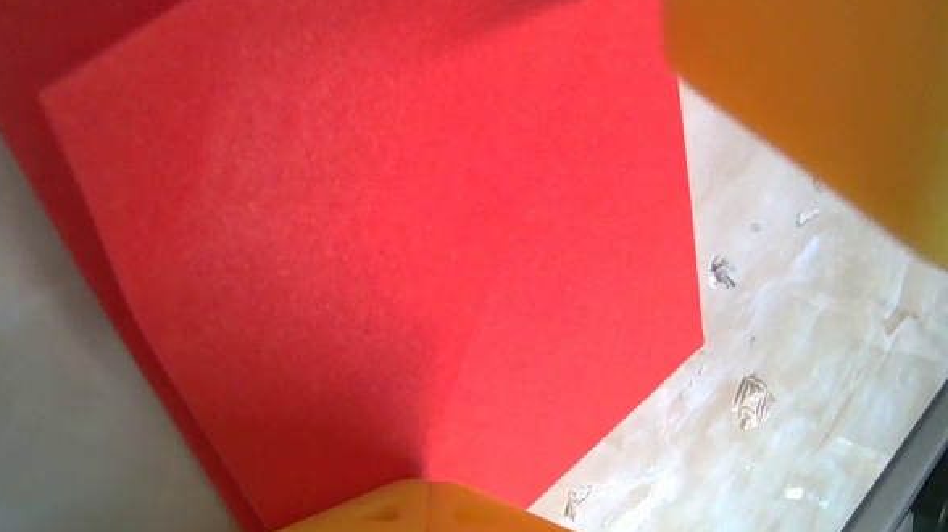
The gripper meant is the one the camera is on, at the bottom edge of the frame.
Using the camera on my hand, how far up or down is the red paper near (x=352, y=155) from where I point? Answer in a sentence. You need 0.053m up.
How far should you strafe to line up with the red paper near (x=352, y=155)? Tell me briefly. About 0.009m left.
